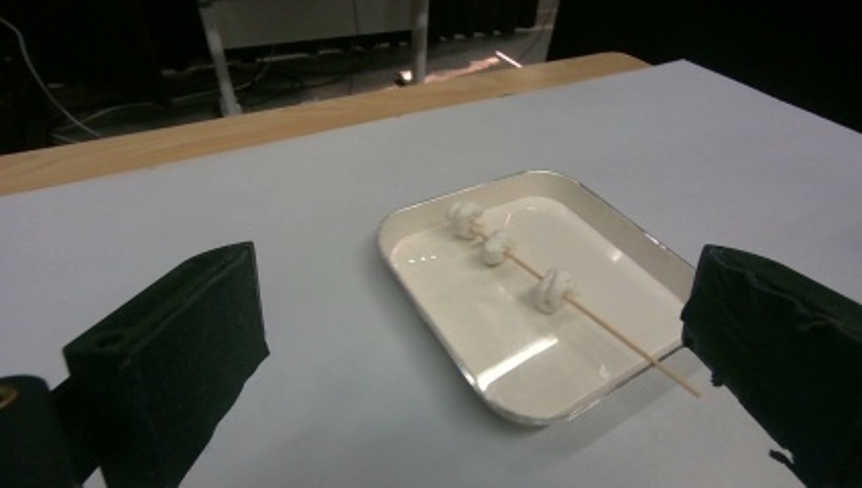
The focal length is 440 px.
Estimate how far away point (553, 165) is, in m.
0.352
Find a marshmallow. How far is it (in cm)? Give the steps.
Position in the image: (551, 289)
Edges: (539, 309), (566, 271)
Size in pixels = √((566 − 539)² + (309 − 271)²) = 47 px
Actual size ≈ 2.6 cm
Distance from the camera = focal length × actual size ÷ size in pixels = 440 × 2.6 ÷ 47 = 24.3 cm
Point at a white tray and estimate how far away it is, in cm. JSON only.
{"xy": [539, 360], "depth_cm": 21.5}
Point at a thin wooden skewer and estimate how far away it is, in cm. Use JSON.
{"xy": [596, 320], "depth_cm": 22.6}
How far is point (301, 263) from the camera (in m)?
0.257
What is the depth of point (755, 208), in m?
0.327
